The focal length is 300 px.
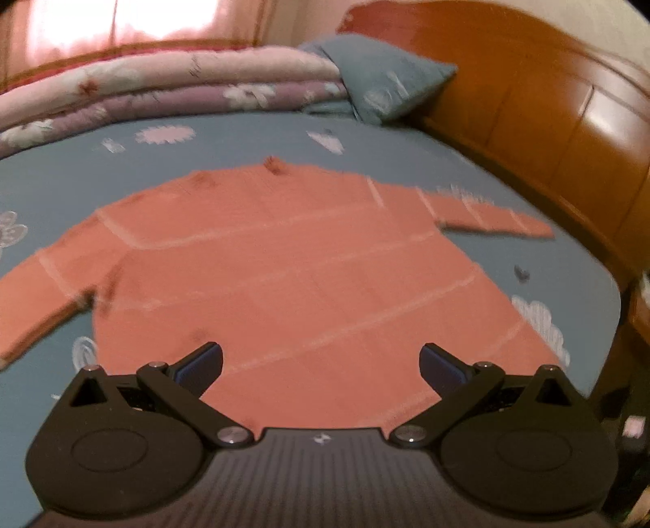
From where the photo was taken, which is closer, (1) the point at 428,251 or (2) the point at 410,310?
(2) the point at 410,310

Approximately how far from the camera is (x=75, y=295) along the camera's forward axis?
221mm

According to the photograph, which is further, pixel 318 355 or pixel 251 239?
pixel 251 239

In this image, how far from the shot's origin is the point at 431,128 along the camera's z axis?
0.978m

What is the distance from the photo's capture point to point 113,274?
26.1 centimetres

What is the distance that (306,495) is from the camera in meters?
0.043

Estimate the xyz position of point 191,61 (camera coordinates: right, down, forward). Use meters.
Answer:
(-0.378, -0.619, 0.660)

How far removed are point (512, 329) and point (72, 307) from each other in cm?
48.8

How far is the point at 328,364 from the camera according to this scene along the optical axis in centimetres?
24.7

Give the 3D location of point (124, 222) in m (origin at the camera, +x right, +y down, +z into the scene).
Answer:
(-0.254, -0.066, 0.325)

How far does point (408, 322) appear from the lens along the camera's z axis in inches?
11.77

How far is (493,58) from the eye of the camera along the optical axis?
715 mm

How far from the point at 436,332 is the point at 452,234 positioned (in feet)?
0.768

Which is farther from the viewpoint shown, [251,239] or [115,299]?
[251,239]

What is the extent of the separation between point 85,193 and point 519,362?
2.176ft

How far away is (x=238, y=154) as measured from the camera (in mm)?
552

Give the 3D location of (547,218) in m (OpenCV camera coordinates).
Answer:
(0.649, -0.159, 0.680)

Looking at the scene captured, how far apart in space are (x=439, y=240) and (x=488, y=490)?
41.6 centimetres

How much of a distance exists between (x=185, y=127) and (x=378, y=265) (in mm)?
621

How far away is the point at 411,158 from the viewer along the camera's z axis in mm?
744

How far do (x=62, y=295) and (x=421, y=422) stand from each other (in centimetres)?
32.2

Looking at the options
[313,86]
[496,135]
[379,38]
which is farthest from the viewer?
[379,38]

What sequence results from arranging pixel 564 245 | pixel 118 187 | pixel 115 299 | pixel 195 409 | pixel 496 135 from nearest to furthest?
1. pixel 195 409
2. pixel 115 299
3. pixel 118 187
4. pixel 564 245
5. pixel 496 135
